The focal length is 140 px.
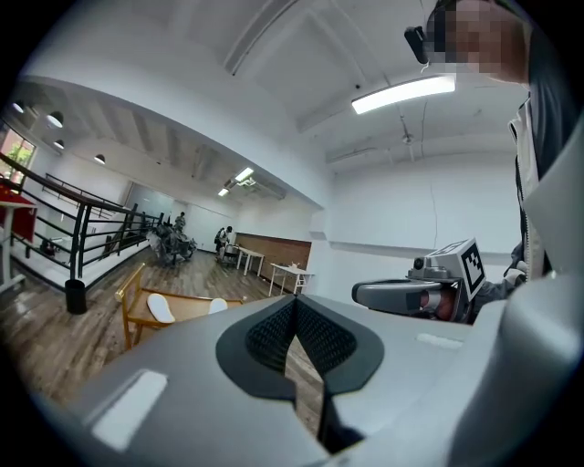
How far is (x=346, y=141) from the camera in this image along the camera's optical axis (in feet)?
7.698

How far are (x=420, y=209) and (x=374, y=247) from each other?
3.282 ft

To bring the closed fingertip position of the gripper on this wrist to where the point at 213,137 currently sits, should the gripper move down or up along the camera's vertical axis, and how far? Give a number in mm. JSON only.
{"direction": "up", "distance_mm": 1184}

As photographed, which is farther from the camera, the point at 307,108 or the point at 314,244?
the point at 314,244

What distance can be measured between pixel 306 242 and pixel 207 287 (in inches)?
96.88

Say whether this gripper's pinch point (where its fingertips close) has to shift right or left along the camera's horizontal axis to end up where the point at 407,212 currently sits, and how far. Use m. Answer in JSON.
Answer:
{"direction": "right", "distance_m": 1.852}

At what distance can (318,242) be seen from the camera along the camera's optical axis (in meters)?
2.951

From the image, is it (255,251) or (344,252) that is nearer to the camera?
(344,252)

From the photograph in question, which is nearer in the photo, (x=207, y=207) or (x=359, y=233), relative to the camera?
(x=359, y=233)

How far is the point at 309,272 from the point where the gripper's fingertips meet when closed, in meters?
2.861

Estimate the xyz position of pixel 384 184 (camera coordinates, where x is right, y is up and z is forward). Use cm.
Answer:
(170.2, 82.2, 223.4)

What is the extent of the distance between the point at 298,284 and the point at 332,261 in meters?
0.836

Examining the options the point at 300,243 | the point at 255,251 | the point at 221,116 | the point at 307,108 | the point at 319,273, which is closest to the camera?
the point at 221,116

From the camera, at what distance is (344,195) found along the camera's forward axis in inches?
110.58

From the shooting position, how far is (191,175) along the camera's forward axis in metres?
5.218

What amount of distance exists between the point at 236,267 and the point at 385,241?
474.3 cm

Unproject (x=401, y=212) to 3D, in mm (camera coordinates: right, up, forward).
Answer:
(1786, 275, 1939)

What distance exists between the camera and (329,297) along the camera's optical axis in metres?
2.532

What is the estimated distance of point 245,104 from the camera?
1605 mm

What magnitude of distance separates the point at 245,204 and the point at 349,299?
20.045 feet

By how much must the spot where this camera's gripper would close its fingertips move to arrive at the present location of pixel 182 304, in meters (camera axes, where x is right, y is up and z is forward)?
(-0.610, -0.360, 0.464)

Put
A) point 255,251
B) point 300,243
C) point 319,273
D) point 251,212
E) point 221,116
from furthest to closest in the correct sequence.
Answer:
point 251,212 > point 255,251 > point 300,243 > point 319,273 > point 221,116

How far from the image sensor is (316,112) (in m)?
1.955

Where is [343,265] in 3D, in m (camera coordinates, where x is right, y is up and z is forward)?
(0.974, -0.727, 2.538)

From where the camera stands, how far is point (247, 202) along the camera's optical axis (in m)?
6.570

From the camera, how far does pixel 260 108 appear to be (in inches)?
69.47

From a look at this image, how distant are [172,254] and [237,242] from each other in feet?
13.031
